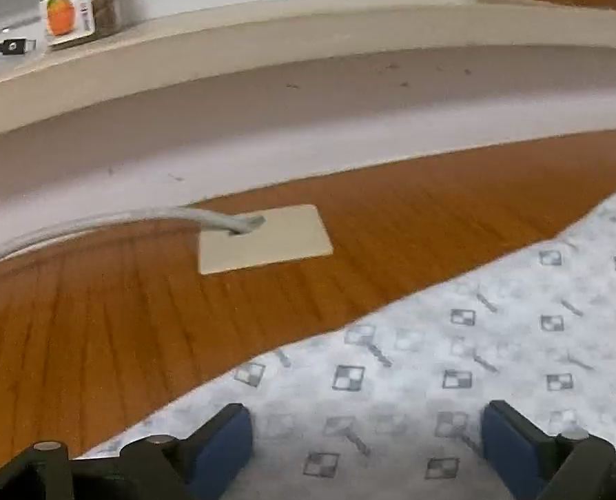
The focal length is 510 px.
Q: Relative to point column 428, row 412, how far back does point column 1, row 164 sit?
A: Point column 1, row 164 is 113 mm farther back.
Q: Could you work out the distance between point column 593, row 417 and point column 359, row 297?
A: Looks like 115 mm.
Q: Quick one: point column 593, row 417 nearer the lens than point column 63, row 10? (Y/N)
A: Y
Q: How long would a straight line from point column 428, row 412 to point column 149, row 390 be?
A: Around 106 mm, point to point.
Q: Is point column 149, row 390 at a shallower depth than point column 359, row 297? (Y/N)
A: Y
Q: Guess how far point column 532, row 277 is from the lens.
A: 204 mm.
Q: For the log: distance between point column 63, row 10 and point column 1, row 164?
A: About 95 mm.
